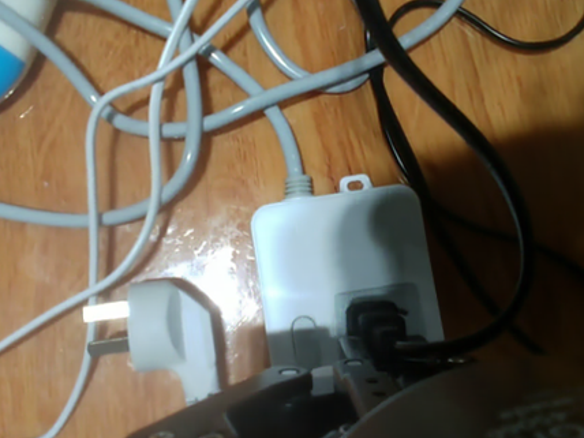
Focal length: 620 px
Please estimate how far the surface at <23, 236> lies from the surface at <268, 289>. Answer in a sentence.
I get 11.6cm.

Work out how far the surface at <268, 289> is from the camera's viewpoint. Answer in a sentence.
Its depth is about 24.7cm.

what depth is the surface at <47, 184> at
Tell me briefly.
Roughly 27.7cm from the viewpoint.

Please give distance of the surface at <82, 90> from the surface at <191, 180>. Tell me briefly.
Just about 6.1cm.

